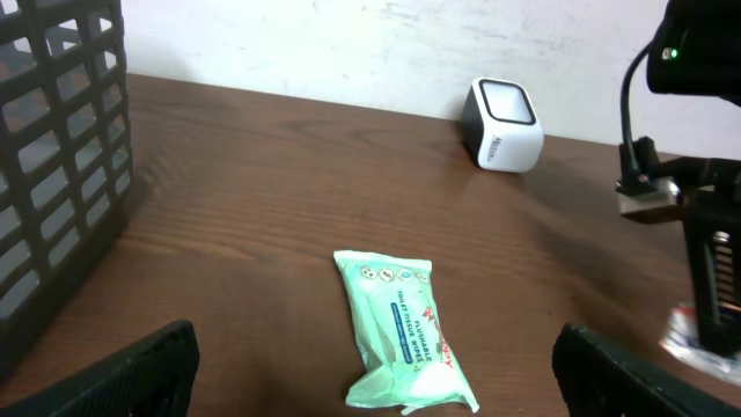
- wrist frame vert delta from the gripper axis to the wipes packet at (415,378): down 0.122 metres
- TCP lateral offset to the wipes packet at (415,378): right 0.026 metres
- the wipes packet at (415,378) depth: 0.230 metres
